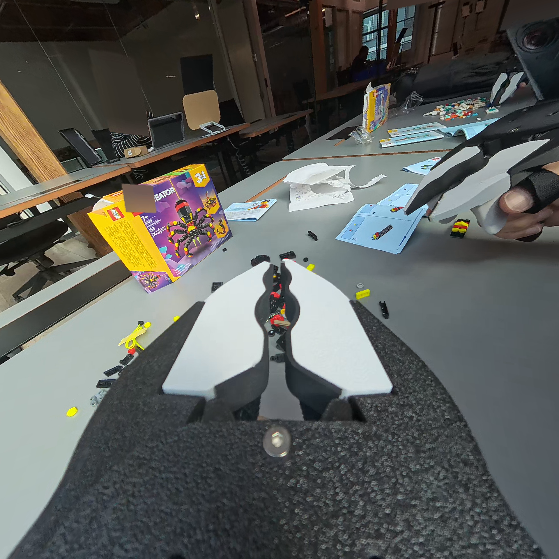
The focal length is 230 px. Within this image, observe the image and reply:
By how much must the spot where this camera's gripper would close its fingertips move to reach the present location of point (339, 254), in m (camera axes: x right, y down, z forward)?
(0.092, -0.028, 0.214)

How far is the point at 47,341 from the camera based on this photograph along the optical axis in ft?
1.088

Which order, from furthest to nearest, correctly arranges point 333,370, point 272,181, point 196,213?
point 272,181, point 196,213, point 333,370

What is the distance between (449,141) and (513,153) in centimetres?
65.0

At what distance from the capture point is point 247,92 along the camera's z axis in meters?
4.909

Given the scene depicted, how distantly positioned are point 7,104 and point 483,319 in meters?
2.716

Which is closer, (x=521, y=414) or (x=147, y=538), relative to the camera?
(x=147, y=538)

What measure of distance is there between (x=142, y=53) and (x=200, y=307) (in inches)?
193.43

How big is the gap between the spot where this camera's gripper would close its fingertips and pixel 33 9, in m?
4.482

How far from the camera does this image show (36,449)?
8.42 inches

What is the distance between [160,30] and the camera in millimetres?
3428

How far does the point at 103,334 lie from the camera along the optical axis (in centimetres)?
32.2

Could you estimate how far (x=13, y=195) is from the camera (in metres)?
1.444

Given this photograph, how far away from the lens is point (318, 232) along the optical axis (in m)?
0.426

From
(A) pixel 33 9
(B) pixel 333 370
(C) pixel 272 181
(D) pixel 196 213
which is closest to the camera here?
(B) pixel 333 370

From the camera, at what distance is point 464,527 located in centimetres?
3.9

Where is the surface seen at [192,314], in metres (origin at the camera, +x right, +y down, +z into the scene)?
(-0.032, 0.013, 0.087)

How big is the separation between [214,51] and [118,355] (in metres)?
5.661

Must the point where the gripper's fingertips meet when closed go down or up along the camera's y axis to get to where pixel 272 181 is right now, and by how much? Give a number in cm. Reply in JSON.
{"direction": "up", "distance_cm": 29.9}

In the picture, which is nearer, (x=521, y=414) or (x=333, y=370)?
(x=333, y=370)

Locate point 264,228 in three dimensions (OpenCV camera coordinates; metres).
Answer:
(-0.031, -0.106, 0.484)

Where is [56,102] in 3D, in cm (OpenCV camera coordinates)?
(-258.5, -204.8, 272.0)

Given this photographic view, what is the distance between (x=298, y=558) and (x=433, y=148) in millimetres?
875

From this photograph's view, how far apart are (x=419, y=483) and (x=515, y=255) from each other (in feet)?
1.185

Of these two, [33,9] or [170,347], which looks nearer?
[170,347]

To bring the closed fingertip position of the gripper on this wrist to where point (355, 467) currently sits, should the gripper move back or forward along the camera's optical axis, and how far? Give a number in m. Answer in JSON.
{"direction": "back", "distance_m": 0.098}

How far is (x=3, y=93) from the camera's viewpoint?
1.552m
